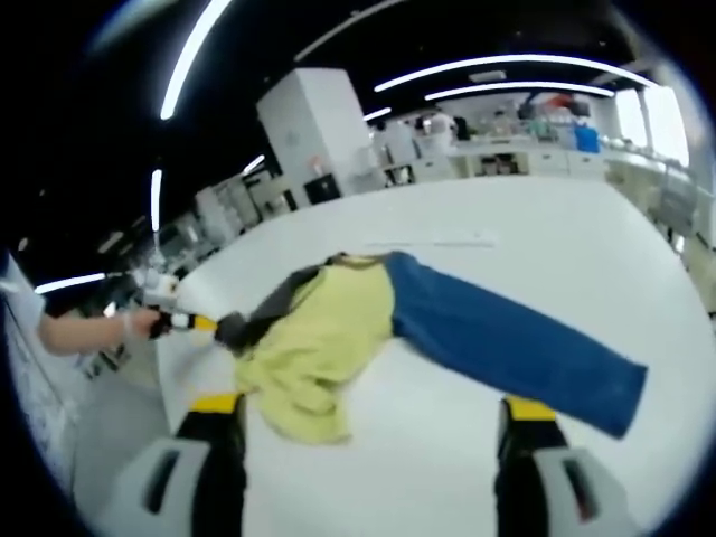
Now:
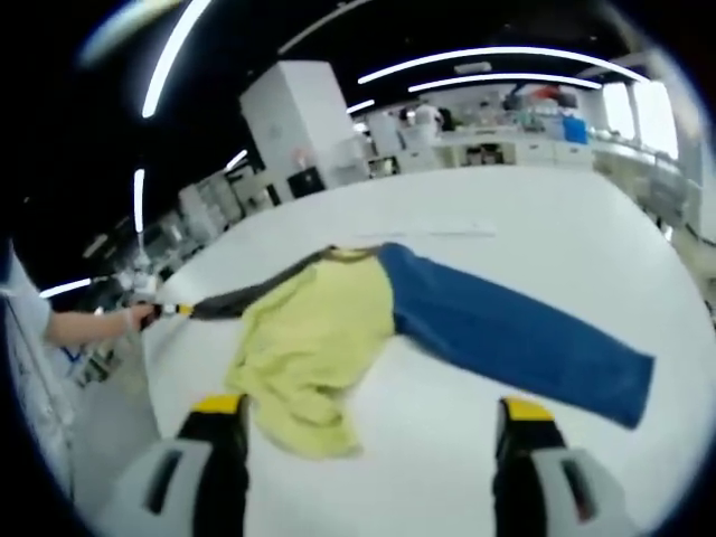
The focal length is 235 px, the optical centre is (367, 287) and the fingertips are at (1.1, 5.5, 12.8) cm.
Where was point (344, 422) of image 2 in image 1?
[338, 412]
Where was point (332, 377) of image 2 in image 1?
[331, 371]
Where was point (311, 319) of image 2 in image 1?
[317, 319]
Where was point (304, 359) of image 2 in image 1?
[308, 355]
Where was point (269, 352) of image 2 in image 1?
[276, 348]
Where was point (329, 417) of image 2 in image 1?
[326, 408]
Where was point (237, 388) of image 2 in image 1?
[244, 381]
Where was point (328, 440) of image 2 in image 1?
[323, 427]
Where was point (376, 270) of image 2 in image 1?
[381, 276]
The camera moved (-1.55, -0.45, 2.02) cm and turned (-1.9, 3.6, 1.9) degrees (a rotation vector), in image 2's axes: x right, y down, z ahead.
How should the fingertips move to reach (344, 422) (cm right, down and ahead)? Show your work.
Match in image 1: (338, 412)
Lens distortion: significant, but it mostly cancels in the depth
Without the rotation = (338, 412) rotated by (1.9, -3.6, -1.9) degrees = (328, 404)
Parallax in y = 404 - 422 = -18 px
Pixels from centre = 404 - 287 = 117 px
Depth = (focal length × move down - pixels from centre × move ahead) / parallax = (235 × (-0.45) - 117 × 2.02) / (-18) = (-105.75 - 236.34) / (-18) = -342.09 / (-18) = 19.0 cm
Right of the camera ≈ -2.2 cm
Down from the camera ≈ 12.4 cm
Offset = (right, down, depth) - fingertips = (-2.2, 12.4, 19.0) - (1.1, 5.5, 12.8) = (-3.3, 6.9, 6.2) cm
Would the fingertips close on that exact spot? no
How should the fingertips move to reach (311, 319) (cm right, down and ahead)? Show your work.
Match in image 1: (317, 319)
Lens distortion: small
Without the rotation = (317, 319) rotated by (1.9, -3.6, -1.9) degrees = (303, 313)
Parallax in x = 303 - 311 = -8 px, too small to triangulate
Estimated depth ≈ 31.8 cm
Right of the camera ≈ -7.8 cm
Down from the camera ≈ 4.4 cm
Offset = (right, down, depth) - fingertips = (-7.8, 4.4, 31.8) - (1.1, 5.5, 12.8) = (-8.9, -1.1, 19.0) cm
Would the fingertips close on that exact spot? no
